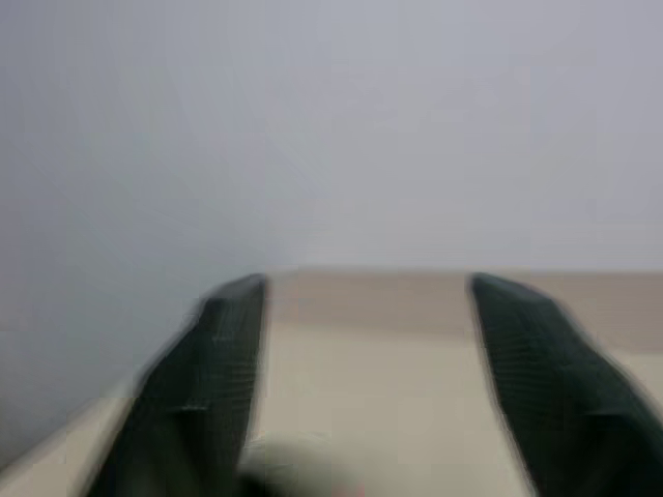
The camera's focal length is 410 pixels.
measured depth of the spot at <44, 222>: 83.1 centimeters.
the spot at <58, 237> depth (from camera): 83.2 centimeters.
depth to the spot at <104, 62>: 75.6 centimeters.
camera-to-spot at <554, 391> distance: 6.4 centimeters.
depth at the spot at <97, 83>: 75.9 centimeters.
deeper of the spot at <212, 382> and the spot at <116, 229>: The spot at <116, 229>.
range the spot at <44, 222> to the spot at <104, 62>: 34.8 centimeters.
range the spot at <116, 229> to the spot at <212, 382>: 83.1 centimeters.
